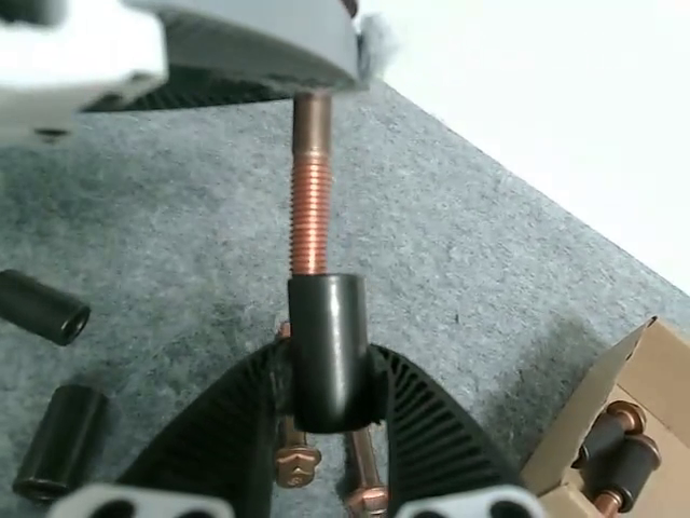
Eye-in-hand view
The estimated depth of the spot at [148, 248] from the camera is 23.9 cm.
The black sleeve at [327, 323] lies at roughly 11.7 cm from the camera.
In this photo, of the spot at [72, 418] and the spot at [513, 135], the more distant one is the spot at [513, 135].
